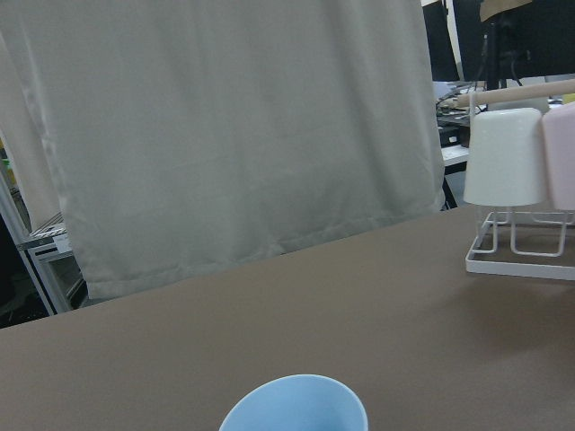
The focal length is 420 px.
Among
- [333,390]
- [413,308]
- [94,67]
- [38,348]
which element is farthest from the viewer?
[94,67]

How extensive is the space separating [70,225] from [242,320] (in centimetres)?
45.0

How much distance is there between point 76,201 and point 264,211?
35.3 centimetres

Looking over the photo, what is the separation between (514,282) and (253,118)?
1.703 feet

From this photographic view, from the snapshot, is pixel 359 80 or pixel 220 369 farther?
pixel 359 80

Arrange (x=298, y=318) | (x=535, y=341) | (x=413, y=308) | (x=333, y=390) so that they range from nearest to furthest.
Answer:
(x=333, y=390) → (x=535, y=341) → (x=413, y=308) → (x=298, y=318)

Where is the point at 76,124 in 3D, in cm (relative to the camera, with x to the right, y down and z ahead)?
(-38.2, -17.0, 75.6)

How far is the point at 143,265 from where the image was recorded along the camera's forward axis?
2.681ft

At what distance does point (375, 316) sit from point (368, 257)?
0.400 feet

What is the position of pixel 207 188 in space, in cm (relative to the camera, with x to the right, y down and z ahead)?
(-15.4, -5.7, 79.7)

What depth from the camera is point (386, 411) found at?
36.6 cm

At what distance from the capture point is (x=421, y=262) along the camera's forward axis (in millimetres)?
534

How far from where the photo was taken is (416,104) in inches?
30.81

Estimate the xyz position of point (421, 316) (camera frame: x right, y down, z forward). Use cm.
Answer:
(14.5, 10.7, 45.3)

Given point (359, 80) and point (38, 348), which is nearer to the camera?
point (38, 348)

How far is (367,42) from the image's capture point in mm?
747

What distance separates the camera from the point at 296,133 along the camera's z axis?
79.0 centimetres

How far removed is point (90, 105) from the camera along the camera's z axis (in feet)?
2.459

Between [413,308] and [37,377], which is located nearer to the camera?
[413,308]

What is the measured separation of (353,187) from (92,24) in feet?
1.793

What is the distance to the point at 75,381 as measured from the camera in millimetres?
537

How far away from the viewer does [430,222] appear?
612mm

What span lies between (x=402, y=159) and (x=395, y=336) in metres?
0.448
